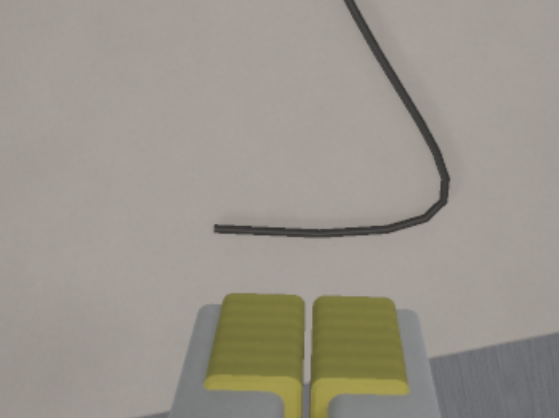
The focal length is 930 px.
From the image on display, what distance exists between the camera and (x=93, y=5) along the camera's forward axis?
1.110ft

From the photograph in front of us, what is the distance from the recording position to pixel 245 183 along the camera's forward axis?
360mm

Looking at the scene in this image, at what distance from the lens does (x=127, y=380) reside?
1.276ft

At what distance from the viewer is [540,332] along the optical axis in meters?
0.378

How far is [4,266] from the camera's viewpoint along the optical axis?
0.373 meters

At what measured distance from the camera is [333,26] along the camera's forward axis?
33.9cm

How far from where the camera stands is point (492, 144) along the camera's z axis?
0.352m

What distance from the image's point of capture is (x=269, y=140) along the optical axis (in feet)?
1.160
